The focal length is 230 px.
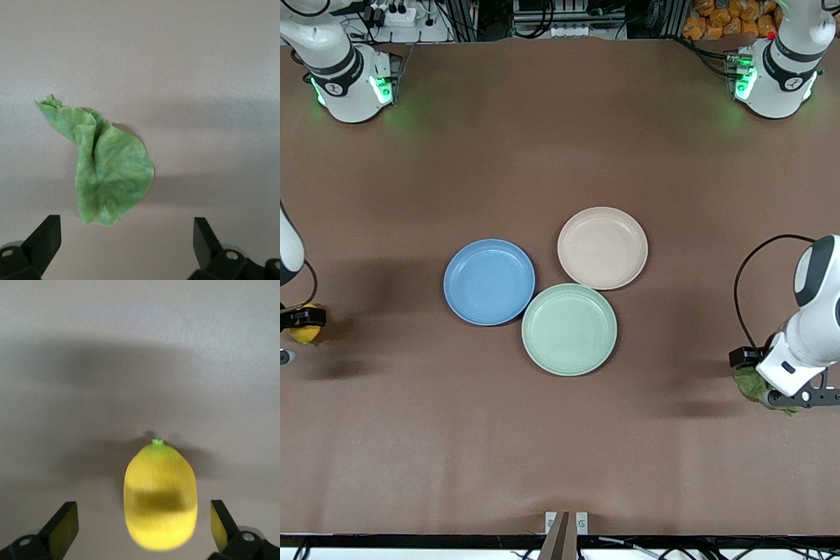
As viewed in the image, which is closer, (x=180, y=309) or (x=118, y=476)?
(x=180, y=309)

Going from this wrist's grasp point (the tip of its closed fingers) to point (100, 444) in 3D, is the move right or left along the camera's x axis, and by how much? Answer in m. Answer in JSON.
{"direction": "left", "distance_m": 0.038}

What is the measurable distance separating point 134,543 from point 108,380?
0.166 meters

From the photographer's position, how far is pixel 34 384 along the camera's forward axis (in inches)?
7.71

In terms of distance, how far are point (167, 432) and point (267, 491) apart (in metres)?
0.111

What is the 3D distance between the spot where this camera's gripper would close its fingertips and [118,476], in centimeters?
5.4

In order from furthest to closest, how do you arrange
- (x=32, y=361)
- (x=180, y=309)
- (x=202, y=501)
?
(x=202, y=501) > (x=32, y=361) > (x=180, y=309)

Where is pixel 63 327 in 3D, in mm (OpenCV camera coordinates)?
(-59, -72, 180)

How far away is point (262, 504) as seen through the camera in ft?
0.673

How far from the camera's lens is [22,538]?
0.354ft

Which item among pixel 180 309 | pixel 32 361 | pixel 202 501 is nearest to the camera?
pixel 180 309

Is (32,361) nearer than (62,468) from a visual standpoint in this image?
Yes

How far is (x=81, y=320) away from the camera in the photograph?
17.7 cm

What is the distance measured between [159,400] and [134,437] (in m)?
0.039

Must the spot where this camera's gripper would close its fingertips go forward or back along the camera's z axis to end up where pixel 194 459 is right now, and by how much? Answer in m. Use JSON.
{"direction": "forward", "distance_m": 0.036}

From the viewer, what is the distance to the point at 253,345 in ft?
0.551

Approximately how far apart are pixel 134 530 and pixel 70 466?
0.085 metres

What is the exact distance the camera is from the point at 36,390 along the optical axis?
197 mm

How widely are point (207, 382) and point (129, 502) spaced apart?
0.111 metres

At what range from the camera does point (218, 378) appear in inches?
7.00

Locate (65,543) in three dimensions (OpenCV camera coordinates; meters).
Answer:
(-0.043, 0.072, 0.134)

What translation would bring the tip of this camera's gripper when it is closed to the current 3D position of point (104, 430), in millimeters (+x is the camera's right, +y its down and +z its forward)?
(-34, -51, 37)

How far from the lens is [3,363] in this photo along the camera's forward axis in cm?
19.3

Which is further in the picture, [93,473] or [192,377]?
[93,473]

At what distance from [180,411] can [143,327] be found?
2.88 inches

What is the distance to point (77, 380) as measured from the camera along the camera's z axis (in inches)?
7.52

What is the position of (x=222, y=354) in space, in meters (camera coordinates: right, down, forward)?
(0.065, -0.052, 0.173)
